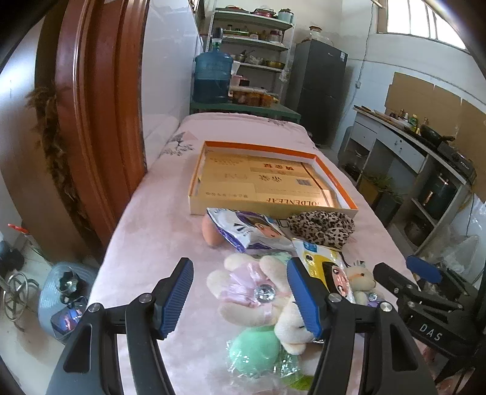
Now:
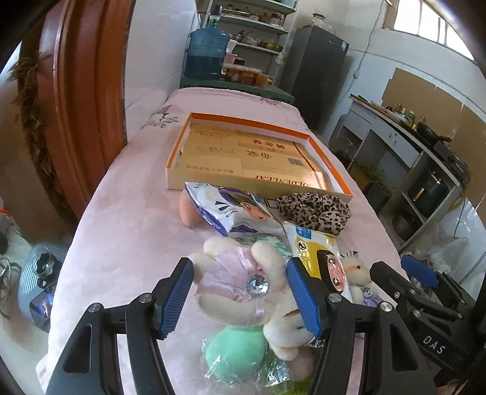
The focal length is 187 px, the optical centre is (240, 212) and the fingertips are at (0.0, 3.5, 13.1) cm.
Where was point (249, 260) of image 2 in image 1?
[257, 273]
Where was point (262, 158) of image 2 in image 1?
[273, 181]
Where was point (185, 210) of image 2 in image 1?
[208, 232]
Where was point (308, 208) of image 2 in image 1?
[315, 225]
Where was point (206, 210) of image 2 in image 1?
[227, 231]
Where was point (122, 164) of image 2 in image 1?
[145, 192]
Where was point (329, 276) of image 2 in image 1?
[334, 283]
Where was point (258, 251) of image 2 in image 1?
[265, 264]
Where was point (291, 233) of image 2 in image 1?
[299, 247]
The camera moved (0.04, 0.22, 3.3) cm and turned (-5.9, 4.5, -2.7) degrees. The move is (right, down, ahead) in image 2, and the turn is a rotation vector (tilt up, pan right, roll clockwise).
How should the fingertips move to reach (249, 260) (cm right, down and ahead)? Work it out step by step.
Match in image 1: (257, 273)
Lens distortion: small
Corrected for the turn = (257, 273) rotated by (5.9, -4.5, 2.7) degrees = (240, 253)
Disparity in x = 240 - 249 = -9 px, too small to triangulate
Depth ≈ 11.6 cm
Right of the camera = (x - centre x) · depth / focal length = (249 - 240) · 11.6 / 187 = 0.6 cm
Down from the camera = (y - centre y) · depth / focal length = (260 - 212) · 11.6 / 187 = 3.0 cm
Offset = (right, down, depth) - fingertips = (0.6, 3.0, 11.6) - (0.0, 3.5, 13.1) = (0.6, -0.5, -1.5) cm
Between the fingers? yes
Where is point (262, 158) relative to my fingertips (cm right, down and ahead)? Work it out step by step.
Match in image 1: (273, 181)
Lens distortion: small
Corrected for the turn = (273, 181) rotated by (5.9, -4.5, 2.7) degrees = (260, 163)
Disparity in y = 163 - 158 = 5 px, too small to triangulate
Depth ≈ 33.2 cm
Right of the camera ≈ 4.0 cm
Down from the camera ≈ -9.8 cm
Offset = (right, down, depth) - fingertips = (4.0, -9.8, 33.2) - (0.0, 3.5, 13.1) = (4.0, -13.3, 20.1) cm
Between the fingers? no
